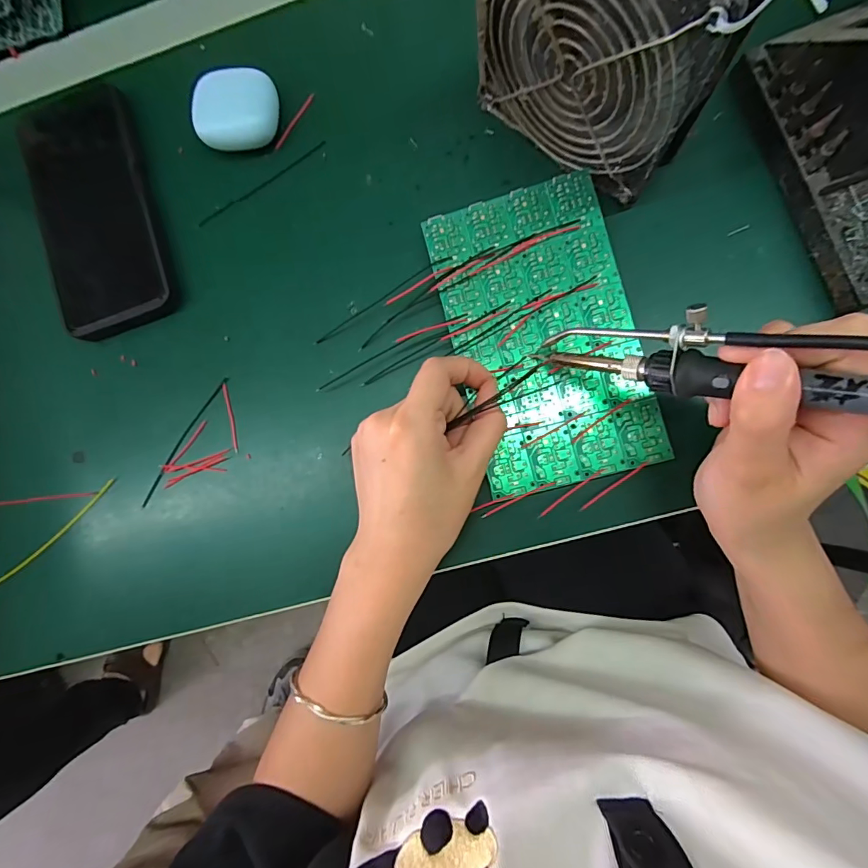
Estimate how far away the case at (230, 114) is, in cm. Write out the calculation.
Edge pixels: (190, 109), (280, 109)
True size ≈ 5.8 cm
Apparent size = 280 - 190 = 90 px
Focal length ≈ 450 px
Depth = focal length · true size / apparent size = 450 · 5.8 / 90 = 29.0 cm
